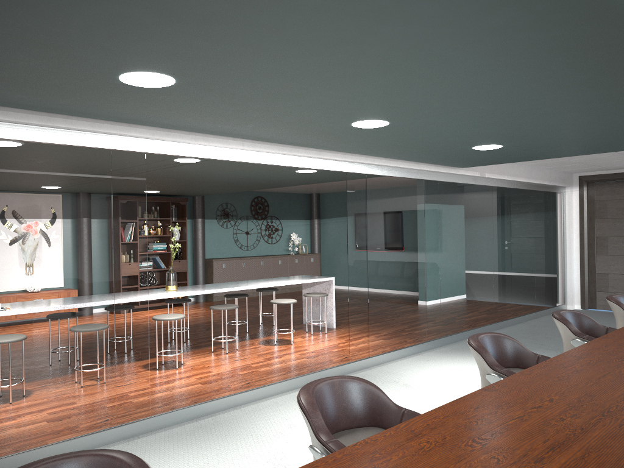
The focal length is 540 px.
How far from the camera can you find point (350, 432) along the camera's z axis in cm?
209

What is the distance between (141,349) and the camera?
11.9ft

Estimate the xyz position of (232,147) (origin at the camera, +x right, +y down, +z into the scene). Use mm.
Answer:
(-599, -650, 4073)

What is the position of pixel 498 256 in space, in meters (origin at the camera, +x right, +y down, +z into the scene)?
(2.46, 0.29, 7.13)

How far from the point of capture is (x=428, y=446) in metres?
1.55

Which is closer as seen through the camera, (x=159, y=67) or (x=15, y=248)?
(x=159, y=67)

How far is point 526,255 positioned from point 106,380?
242 inches

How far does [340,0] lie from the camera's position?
1650 mm

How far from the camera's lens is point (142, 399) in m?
3.62

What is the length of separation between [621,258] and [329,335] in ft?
15.8

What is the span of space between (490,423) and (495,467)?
0.33 m

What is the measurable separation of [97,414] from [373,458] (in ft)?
8.21

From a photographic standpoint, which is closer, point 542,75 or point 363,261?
point 542,75

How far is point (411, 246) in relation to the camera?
18.9ft

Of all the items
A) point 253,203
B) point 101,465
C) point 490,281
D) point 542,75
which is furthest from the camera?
point 253,203

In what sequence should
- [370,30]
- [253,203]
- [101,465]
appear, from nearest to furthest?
[101,465] < [370,30] < [253,203]

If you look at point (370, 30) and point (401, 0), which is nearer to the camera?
point (401, 0)

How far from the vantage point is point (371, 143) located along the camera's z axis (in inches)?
172

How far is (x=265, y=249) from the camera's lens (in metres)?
11.9

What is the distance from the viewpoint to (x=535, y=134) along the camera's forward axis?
13.5 feet

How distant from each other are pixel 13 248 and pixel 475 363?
418cm

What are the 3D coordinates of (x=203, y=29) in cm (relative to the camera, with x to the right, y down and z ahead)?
(-38, -71, 187)

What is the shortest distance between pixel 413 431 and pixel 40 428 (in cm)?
247
